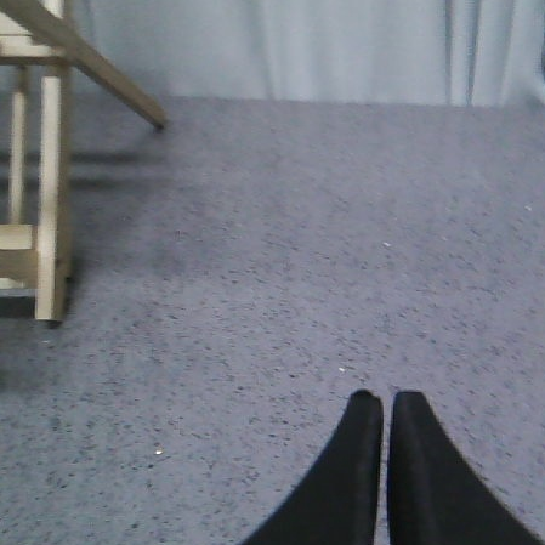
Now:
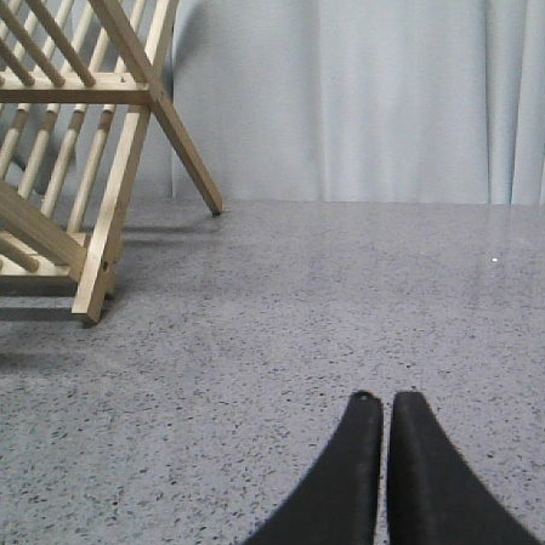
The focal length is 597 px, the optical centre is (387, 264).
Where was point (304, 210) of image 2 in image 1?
[253, 118]
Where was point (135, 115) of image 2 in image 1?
[55, 81]
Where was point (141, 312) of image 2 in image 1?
[102, 303]
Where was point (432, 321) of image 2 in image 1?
[385, 310]
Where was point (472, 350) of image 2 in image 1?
[420, 353]
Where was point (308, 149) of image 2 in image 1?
[254, 43]
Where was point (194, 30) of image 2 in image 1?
out of view
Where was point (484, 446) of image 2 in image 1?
hidden
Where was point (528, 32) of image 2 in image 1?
out of view
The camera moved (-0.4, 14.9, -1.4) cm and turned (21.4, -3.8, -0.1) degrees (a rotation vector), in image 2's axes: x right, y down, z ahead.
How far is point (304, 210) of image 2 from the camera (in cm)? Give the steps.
In image 1: (253, 118)
Lens distortion: small
Without the rotation = (253, 118) rotated by (-21.4, 3.8, 0.1) degrees = (297, 345)
Shift in y = 345 − 210 = 135 px
Pixels from centre = 345 − 264 = 81 px
Depth = (focal length × move down − pixels from centre × move ahead) / shift = (597 × 14.9 − 81 × (-1.4)) / 135 = (8895.3 − (-113.4)) / 135 = 9008.7 / 135 = 66.7 cm
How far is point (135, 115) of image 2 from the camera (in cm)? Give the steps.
In image 1: (55, 81)
Lens distortion: small
Without the rotation = (55, 81) rotated by (-21.4, 3.8, 0.1) degrees = (117, 311)
Shift in y = 311 − 115 = 196 px
Pixels from centre = 311 − 264 = 47 px
Depth = (focal length × move down − pixels from centre × move ahead) / shift = (597 × 14.9 − 47 × (-1.4)) / 196 = (8895.3 − (-65.8)) / 196 = 8961.1 / 196 = 45.7 cm
